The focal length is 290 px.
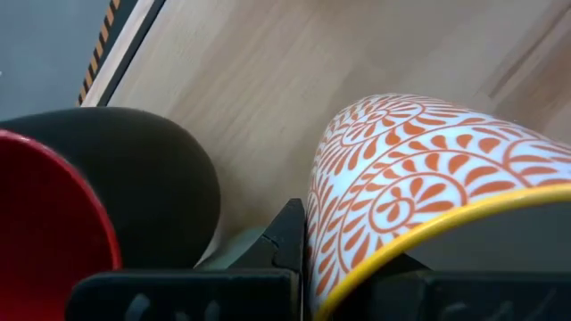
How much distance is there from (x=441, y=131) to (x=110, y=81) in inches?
8.19

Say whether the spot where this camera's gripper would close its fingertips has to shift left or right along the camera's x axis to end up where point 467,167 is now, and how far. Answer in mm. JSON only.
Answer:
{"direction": "right", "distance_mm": 27}

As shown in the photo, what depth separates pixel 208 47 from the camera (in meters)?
0.185

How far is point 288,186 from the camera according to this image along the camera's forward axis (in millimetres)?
193

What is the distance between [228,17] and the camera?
0.181 metres

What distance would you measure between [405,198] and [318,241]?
2.5cm

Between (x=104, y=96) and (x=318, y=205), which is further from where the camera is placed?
(x=104, y=96)

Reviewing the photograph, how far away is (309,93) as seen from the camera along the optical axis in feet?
0.600

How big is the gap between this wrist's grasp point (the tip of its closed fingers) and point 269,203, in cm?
9.0

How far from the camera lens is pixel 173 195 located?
12.1 centimetres

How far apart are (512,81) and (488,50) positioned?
2.43 inches

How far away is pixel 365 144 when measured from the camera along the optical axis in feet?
0.287

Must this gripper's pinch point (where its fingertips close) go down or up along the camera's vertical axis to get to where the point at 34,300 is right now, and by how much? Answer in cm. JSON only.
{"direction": "down", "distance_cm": 4.1}

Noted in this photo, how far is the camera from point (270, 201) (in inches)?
7.71

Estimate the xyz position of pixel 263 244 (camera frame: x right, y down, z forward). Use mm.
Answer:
(-6, 20, 70)

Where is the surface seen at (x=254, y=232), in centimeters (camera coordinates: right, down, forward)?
(-2.3, 4.8, 19.9)

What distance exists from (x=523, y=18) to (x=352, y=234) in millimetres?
187

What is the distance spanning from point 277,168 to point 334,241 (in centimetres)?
12.7

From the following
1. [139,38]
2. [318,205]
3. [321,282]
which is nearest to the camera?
[321,282]

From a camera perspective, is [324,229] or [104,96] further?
[104,96]

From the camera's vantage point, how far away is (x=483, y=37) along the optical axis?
16.8 centimetres

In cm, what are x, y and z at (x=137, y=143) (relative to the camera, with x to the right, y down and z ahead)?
(-6.3, -0.8, 12.0)

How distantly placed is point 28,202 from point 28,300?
0.138 feet

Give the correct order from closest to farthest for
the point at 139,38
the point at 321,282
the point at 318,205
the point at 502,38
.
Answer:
the point at 321,282
the point at 318,205
the point at 502,38
the point at 139,38

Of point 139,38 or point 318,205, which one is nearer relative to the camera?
point 318,205

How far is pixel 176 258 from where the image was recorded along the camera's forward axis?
0.118 m

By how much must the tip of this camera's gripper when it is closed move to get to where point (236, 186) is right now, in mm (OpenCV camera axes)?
(-44, -3, 87)
